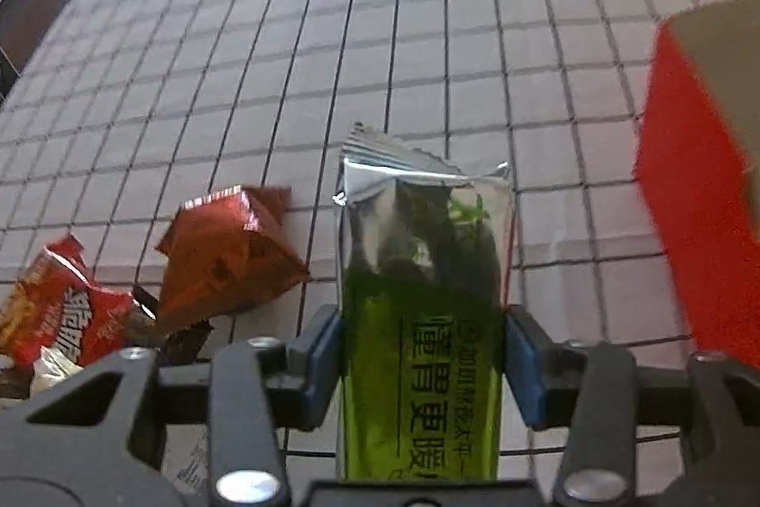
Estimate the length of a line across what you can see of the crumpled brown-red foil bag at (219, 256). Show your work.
Actual span ≈ 6.0 cm
Opposite edges: (202, 197), (237, 314)
Apparent span = √((237 - 202)² + (314 - 197)²) = 122 px
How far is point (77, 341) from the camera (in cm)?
28.0
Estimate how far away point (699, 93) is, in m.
0.212
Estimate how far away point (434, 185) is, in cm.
12.8
